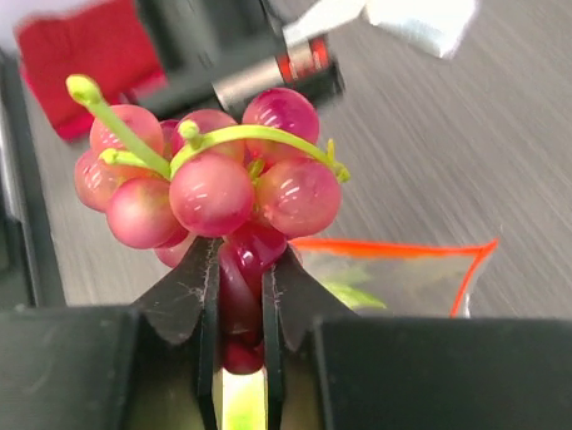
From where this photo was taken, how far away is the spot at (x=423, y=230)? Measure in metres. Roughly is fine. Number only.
0.50

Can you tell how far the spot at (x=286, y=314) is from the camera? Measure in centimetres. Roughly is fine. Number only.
8

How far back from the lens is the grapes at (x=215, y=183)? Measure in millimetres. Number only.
108

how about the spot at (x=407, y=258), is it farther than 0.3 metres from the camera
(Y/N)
Y

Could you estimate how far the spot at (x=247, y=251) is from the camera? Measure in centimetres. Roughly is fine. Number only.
11

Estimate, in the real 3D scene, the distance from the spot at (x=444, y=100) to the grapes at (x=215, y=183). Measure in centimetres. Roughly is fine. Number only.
50

